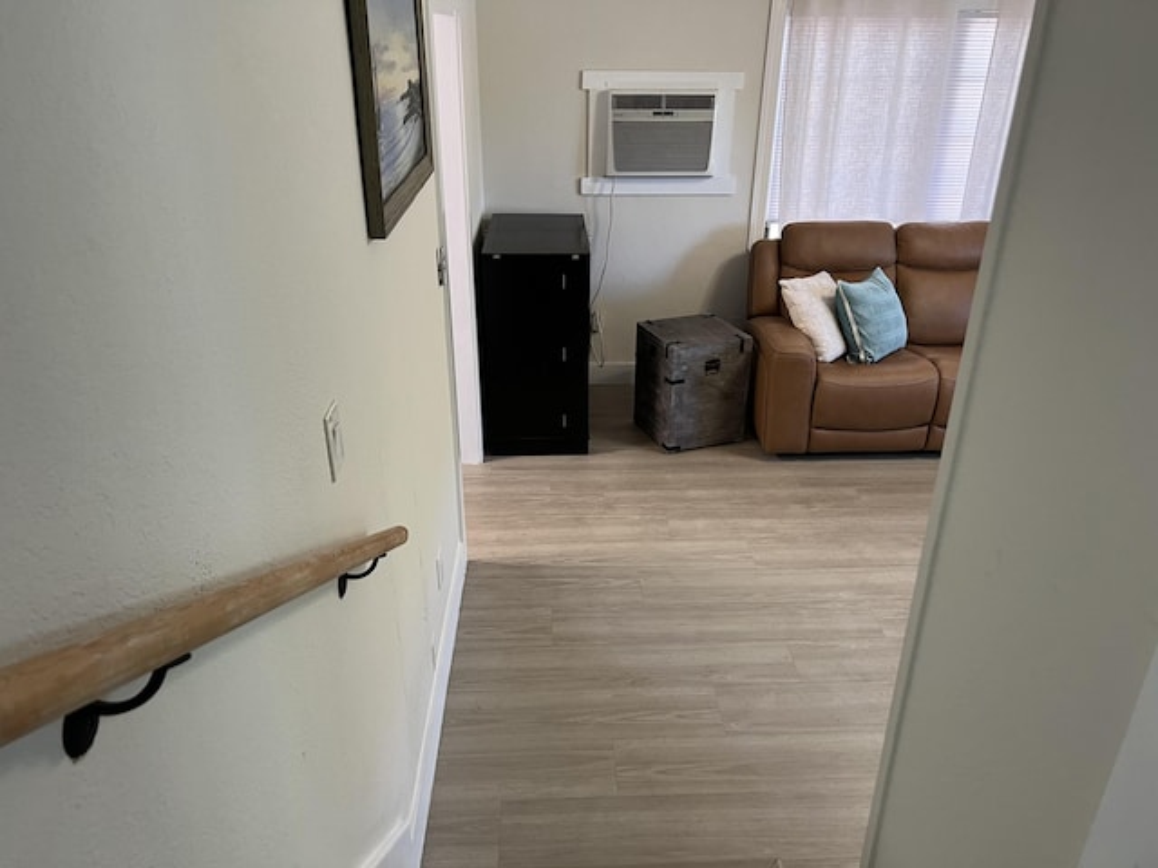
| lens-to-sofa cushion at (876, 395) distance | 4.96 metres |
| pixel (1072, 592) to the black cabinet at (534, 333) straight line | 2.82 metres |
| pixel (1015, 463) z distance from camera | 2.55 metres |
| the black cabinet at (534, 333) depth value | 4.89 metres |
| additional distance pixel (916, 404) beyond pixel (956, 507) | 2.29 metres |
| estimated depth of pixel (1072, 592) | 2.44 metres |
